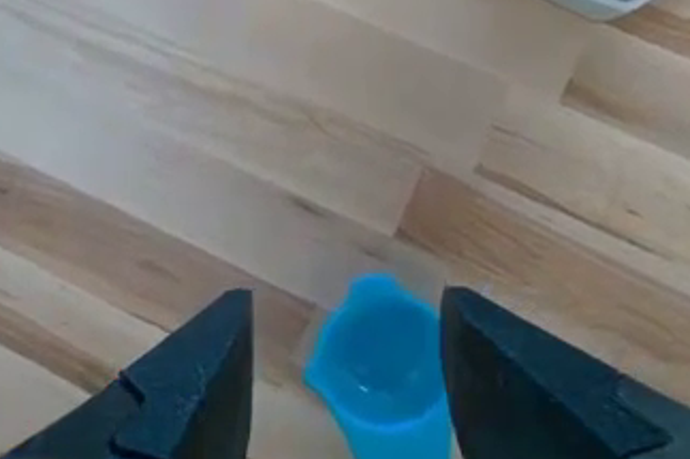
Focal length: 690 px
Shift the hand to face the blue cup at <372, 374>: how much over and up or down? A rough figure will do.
right 3 centimetres, down 13 centimetres
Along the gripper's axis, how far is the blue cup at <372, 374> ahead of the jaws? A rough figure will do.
17 centimetres
